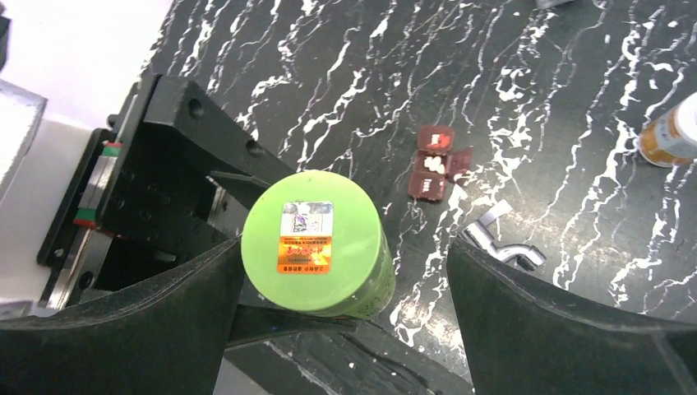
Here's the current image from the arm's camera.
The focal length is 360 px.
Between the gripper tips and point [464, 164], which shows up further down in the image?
The gripper tips are further down in the image.
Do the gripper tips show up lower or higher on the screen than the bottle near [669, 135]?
The gripper tips are lower in the 2D image.
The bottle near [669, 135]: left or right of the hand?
Relative to the gripper, the bottle near [669, 135] is on the right.
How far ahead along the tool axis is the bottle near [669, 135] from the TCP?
Depth-wise, along the approach, the bottle near [669, 135] lies in front of the fingers by 16.2 centimetres.
